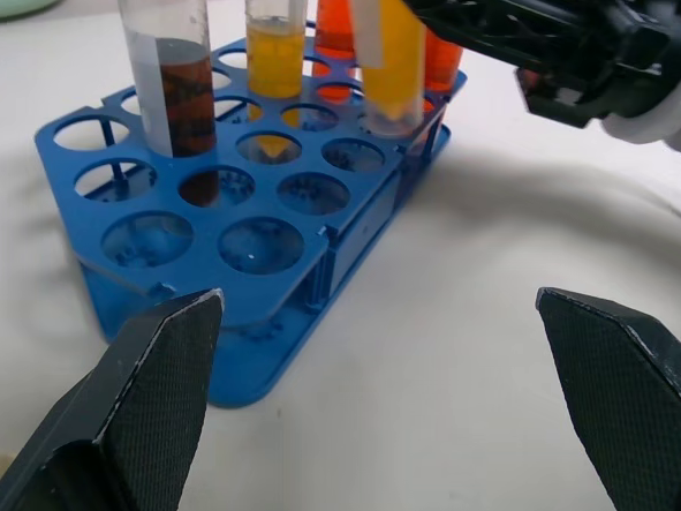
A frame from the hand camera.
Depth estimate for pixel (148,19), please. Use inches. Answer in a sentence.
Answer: The depth of pixel (148,19) is 6.0 in.
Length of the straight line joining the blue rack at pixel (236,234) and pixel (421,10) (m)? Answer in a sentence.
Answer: The actual distance between the blue rack at pixel (236,234) and pixel (421,10) is close to 0.106 m.
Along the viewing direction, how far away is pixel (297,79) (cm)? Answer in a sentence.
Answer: In camera coordinates, pixel (297,79) has a depth of 23.5 cm.
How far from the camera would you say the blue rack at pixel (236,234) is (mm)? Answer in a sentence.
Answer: Relative to the camera, the blue rack at pixel (236,234) sits at a depth of 165 mm.
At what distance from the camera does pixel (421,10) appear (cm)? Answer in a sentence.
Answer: From where the picture was taken, pixel (421,10) is about 16.7 cm away.
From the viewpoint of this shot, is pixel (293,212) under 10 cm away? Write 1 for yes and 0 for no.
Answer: 0
